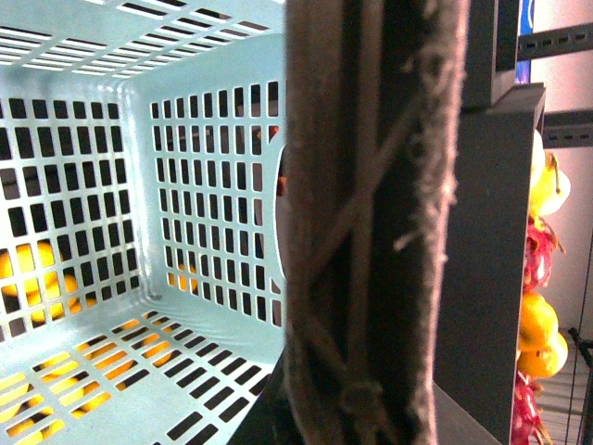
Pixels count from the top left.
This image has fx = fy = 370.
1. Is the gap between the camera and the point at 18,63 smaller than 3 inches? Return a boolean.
false
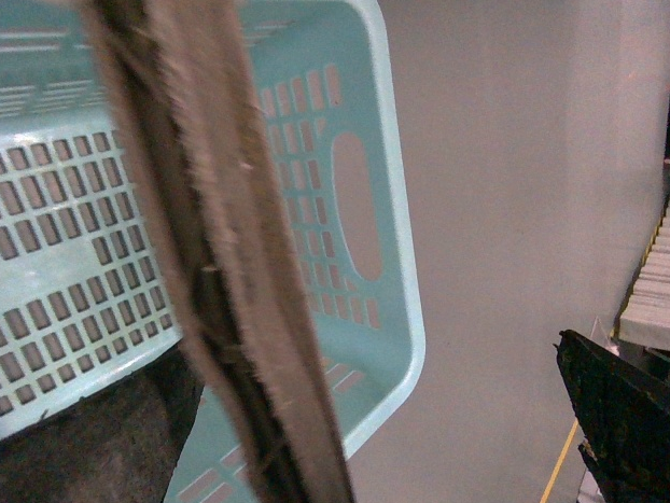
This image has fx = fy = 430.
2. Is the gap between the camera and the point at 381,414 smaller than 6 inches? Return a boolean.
false
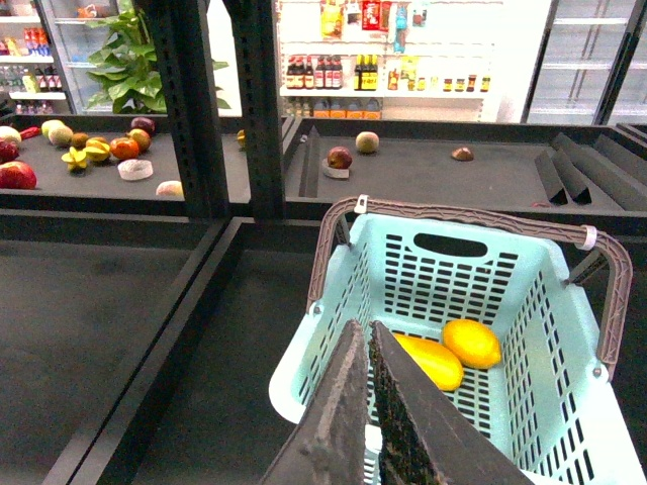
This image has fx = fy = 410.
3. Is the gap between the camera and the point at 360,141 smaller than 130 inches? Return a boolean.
true
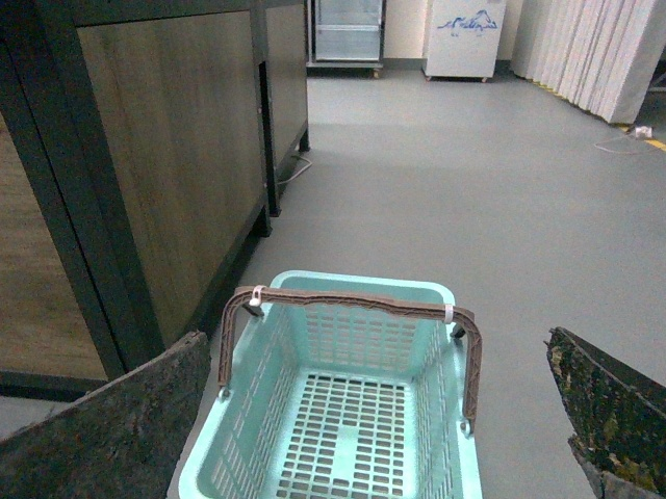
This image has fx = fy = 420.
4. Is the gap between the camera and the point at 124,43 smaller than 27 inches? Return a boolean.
true
